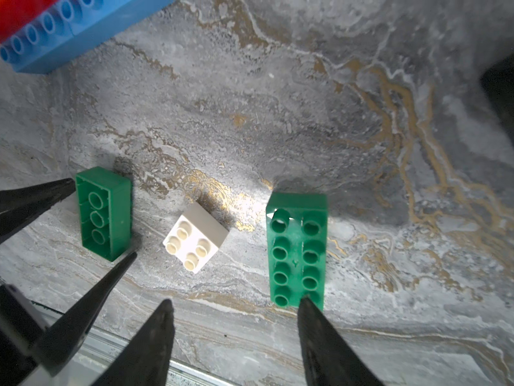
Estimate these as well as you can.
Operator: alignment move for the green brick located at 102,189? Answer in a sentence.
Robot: 103 mm to the left and 14 mm up should do it.
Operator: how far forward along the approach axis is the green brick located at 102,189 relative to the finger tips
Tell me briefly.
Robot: It's 83 mm.
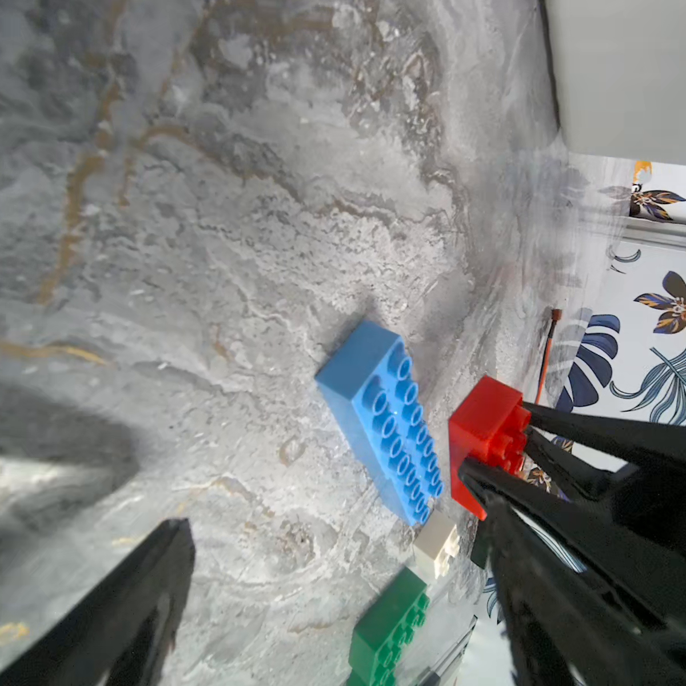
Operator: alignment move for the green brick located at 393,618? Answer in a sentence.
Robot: 35 mm to the right and 194 mm down should do it.
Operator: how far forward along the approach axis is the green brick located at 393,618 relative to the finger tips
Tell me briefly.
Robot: It's 85 mm.
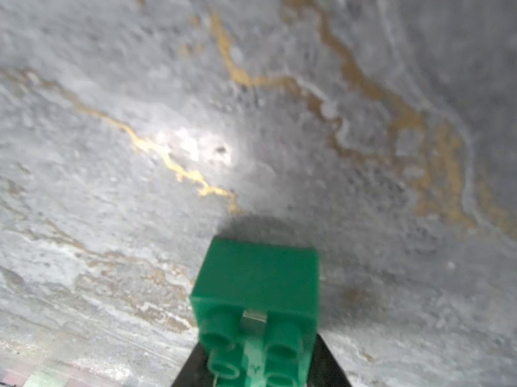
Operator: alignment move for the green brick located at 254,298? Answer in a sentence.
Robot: 3 mm to the left and 37 mm up should do it.
